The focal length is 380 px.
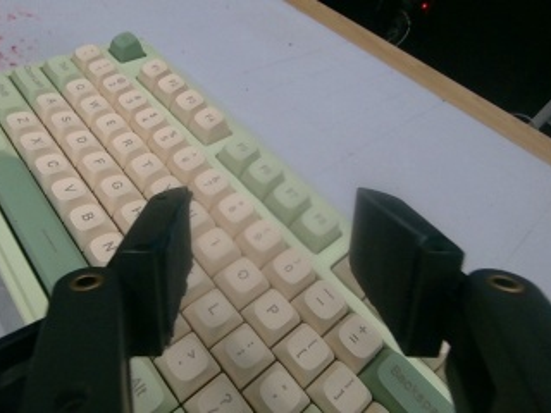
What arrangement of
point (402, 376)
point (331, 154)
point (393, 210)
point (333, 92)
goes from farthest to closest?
point (333, 92) > point (331, 154) > point (402, 376) > point (393, 210)

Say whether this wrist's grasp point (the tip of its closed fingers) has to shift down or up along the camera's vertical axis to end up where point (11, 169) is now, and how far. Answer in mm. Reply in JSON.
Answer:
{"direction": "up", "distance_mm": 24}

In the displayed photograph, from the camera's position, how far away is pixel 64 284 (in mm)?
65

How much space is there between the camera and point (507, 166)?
1.043 ft

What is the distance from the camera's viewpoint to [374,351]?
145 millimetres

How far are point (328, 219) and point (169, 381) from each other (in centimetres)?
9.6

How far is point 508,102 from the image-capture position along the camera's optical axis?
147.9 cm

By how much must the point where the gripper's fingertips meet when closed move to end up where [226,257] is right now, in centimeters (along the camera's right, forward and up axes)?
(-2.0, 4.7, -1.5)

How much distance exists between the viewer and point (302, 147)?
0.897 feet

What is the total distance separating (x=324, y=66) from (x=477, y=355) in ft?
1.106

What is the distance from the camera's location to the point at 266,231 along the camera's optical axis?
16.8 centimetres

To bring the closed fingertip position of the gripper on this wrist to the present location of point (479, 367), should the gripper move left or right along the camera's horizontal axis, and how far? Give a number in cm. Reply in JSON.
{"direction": "right", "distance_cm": 3.6}

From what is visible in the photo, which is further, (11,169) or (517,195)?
(517,195)

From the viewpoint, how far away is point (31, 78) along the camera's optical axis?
0.206 meters

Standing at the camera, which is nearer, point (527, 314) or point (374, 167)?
point (527, 314)

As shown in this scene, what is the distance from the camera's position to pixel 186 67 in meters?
0.306

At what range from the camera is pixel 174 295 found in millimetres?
78

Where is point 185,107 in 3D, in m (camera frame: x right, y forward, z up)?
(-0.052, 0.211, 0.057)

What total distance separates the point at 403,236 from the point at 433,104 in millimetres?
319

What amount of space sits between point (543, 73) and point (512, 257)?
1451 mm

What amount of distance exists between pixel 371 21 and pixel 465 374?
6.188ft

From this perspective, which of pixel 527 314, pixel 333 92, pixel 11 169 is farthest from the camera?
pixel 333 92

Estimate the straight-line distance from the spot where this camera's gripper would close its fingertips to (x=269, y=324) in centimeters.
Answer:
5.0

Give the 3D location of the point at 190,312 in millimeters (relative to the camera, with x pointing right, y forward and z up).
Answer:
(-33, 142, -41)

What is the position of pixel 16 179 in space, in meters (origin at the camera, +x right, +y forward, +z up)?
(-0.119, 0.161, 0.012)

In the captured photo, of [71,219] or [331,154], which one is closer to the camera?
[71,219]

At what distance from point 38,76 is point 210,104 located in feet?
0.339
